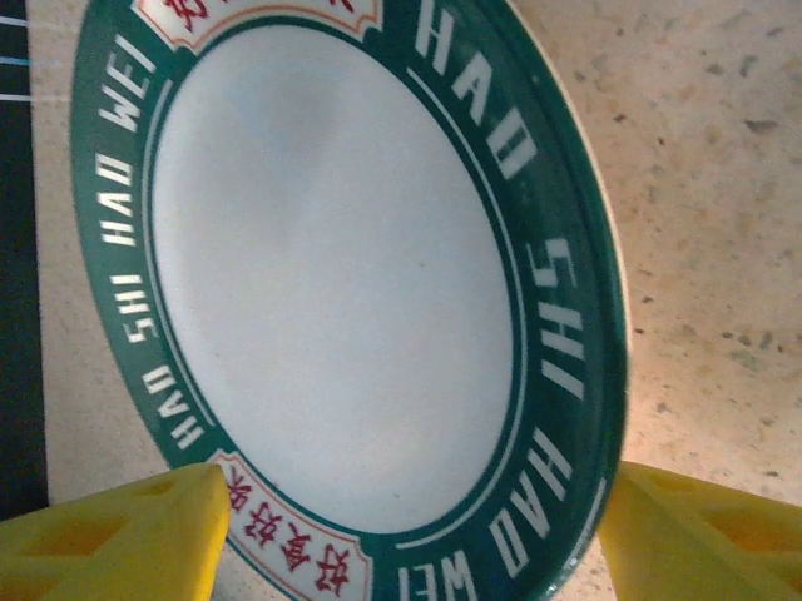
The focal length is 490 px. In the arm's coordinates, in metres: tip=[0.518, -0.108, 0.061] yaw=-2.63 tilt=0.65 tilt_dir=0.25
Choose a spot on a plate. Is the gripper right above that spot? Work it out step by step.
Plate: pixel (348, 241)
Where the gripper would land: (482, 423)
Error right in the picture ≈ -0.043 m
Error up in the picture ≈ 0.038 m
Picture right, in the arm's axes = (cos(yaw), sin(yaw)) = (cos(-2.63), sin(-2.63)) = (-0.872, -0.490)
Picture up, in the arm's axes = (-sin(yaw), cos(yaw)) = (0.490, -0.872)
Move = error right * picture right + error up * picture up = -0.043 * (-0.872, -0.490) + 0.038 * (0.490, -0.872) = (0.056, -0.012) m
New position = tip + move = (0.518, -0.108) + (0.056, -0.012) = (0.574, -0.120) m
Length of the move = sqrt(0.056^2 + (-0.012)^2) = 0.057 m
Lined up (within 0.02 m)? 0.057 >= 0.02, so no
